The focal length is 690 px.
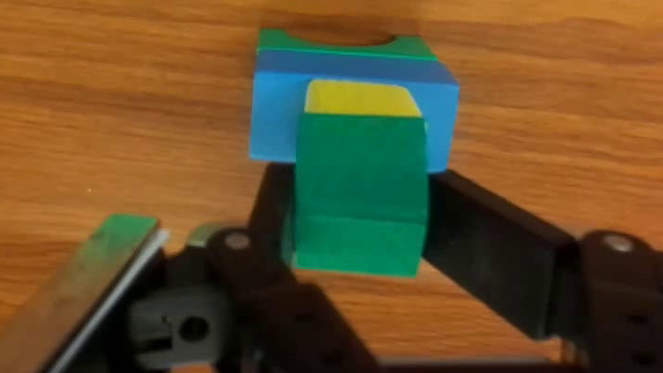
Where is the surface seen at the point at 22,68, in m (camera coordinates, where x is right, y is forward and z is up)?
(-0.124, 0.262, 0.047)

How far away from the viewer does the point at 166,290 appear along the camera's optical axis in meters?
0.111

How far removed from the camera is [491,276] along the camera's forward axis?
0.416 feet

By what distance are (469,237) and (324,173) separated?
3.2cm

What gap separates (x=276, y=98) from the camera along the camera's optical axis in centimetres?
20.7

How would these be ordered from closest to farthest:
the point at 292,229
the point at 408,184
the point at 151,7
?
the point at 292,229
the point at 408,184
the point at 151,7

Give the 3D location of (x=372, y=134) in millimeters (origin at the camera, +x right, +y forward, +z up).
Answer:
(9, 156, 12)

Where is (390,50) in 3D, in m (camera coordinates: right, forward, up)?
(0.021, 0.242, 0.048)

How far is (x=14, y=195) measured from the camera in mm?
288

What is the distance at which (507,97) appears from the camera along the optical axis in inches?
11.00

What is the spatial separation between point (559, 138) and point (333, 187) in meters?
0.168

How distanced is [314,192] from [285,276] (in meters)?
0.037

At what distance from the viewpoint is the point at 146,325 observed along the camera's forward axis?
0.100m

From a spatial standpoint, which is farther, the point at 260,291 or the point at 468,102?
the point at 468,102

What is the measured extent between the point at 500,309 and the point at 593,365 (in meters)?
0.029

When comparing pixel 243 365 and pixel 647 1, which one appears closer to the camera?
pixel 243 365

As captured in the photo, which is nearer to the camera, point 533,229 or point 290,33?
point 533,229

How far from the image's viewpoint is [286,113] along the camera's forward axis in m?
0.208

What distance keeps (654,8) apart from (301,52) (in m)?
0.136

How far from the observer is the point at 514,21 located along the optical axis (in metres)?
0.265

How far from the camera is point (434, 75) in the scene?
21.4 cm

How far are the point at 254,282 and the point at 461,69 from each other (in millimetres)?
186

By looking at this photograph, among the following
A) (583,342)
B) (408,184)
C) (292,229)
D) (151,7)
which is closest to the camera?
(583,342)
